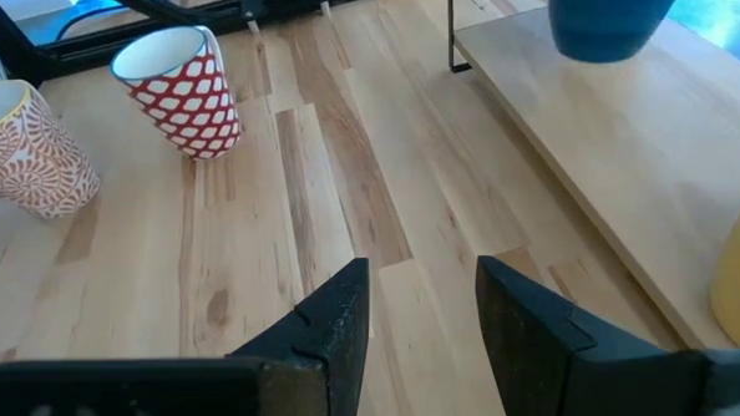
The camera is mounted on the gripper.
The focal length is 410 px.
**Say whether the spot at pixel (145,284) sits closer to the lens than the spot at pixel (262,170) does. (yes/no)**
Yes

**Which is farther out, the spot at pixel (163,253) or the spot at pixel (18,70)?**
spot at pixel (18,70)

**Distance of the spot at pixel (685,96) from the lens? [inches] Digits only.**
12.1

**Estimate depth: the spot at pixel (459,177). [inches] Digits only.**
13.9

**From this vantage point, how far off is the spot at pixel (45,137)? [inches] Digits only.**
14.0

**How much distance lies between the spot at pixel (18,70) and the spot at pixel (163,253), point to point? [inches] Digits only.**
16.6

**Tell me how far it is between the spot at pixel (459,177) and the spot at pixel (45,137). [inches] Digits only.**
14.1

